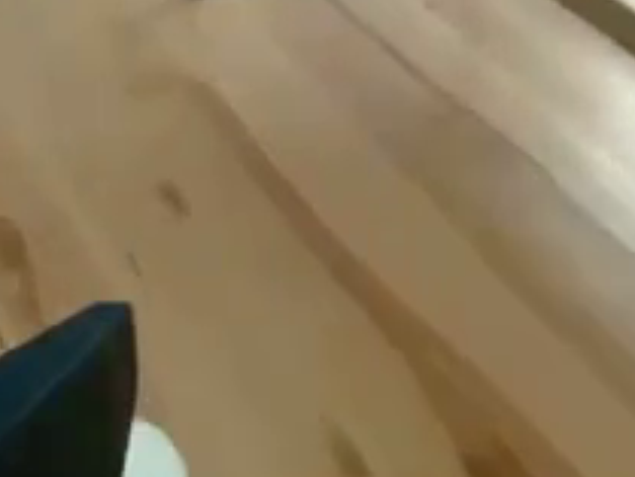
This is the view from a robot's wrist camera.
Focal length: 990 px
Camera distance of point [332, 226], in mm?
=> About 401 millimetres
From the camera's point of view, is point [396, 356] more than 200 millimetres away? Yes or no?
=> Yes
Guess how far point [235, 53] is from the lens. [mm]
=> About 490 millimetres
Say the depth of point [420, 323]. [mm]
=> About 364 millimetres
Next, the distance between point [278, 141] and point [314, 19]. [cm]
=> About 10.4 centimetres
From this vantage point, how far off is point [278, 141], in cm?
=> About 43.9 centimetres
